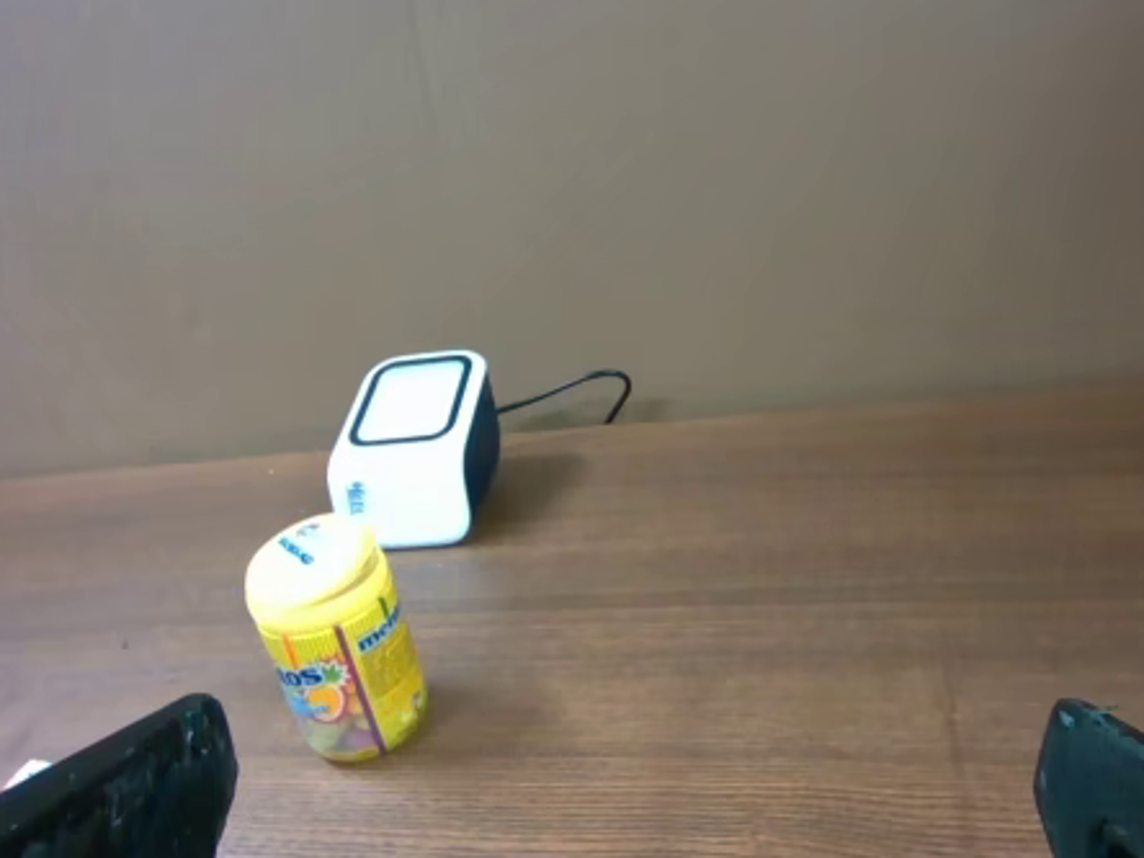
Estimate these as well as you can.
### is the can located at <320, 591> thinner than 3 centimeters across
no

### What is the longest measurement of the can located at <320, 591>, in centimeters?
around 10.4 centimeters

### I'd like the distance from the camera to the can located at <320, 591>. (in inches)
around 12.8 inches

